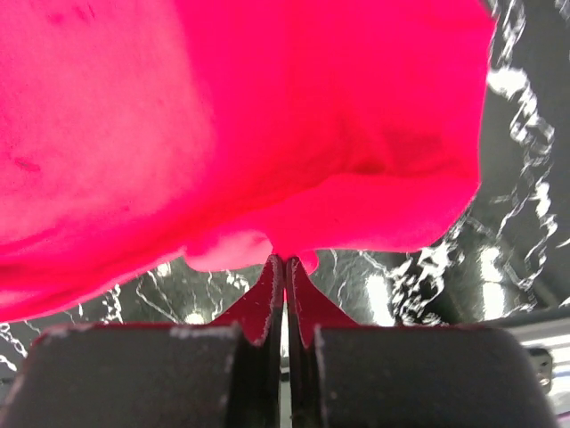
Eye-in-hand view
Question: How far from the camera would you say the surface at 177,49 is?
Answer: Estimated at 244 mm.

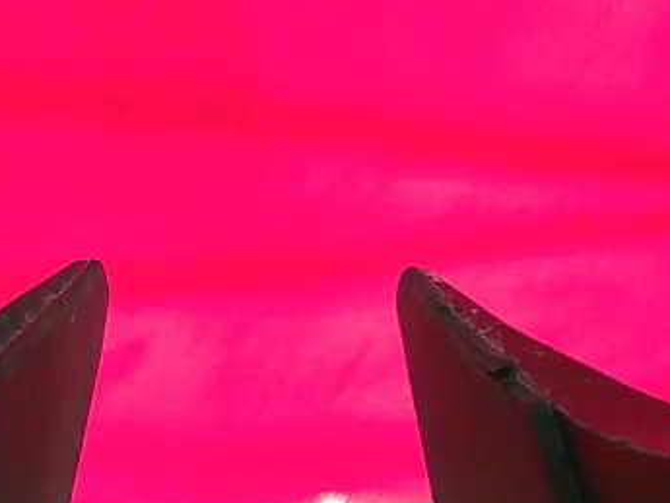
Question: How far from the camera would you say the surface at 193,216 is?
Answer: Estimated at 229 mm.

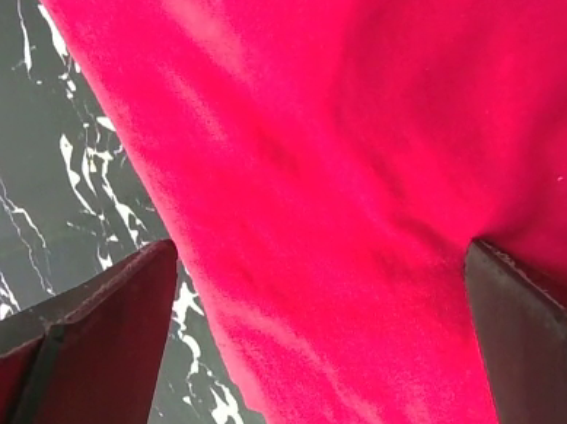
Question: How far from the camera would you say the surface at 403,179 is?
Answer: Estimated at 143 mm.

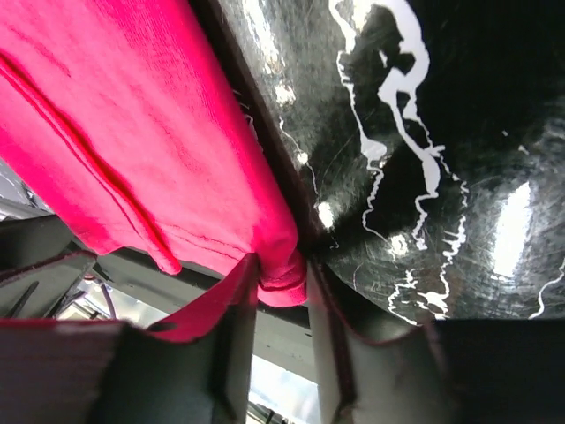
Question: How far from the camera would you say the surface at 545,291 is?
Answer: Estimated at 98 mm.

